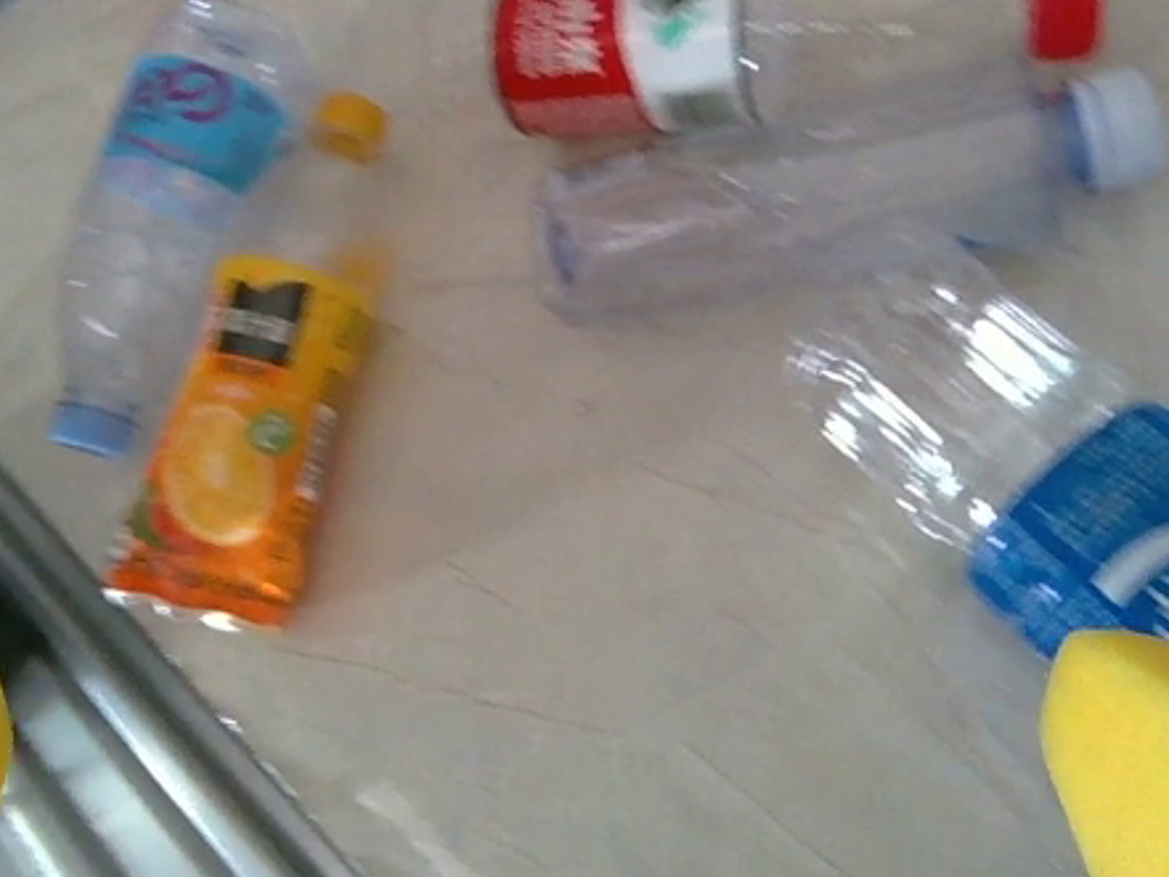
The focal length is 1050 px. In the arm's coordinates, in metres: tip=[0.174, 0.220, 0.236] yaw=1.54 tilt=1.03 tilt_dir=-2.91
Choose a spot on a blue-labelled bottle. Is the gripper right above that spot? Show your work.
Blue-labelled bottle: at (1141, 536)
Where the gripper would land: (868, 820)
Gap right in the picture ≈ 0.073 m
Gap up in the picture ≈ 0.048 m
Picture right, in the arm's axes = (cos(yaw), sin(yaw)) = (cos(1.54), sin(1.54)) = (0.031, 1.000)
Picture up, in the arm's axes = (-sin(yaw), cos(yaw)) = (-1.000, 0.031)
Move = gap right × picture right + gap up × picture up = 0.073 × (0.031, 1.000) + 0.048 × (-1.000, 0.031) = (-0.046, 0.074) m
New position = tip + move = (0.174, 0.220) + (-0.046, 0.074) = (0.128, 0.294) m
Distance to move = √((-0.046)² + 0.074²) = 0.087 m
Lined up (within 0.02 m)? 0.087 ≥ 0.02, so no
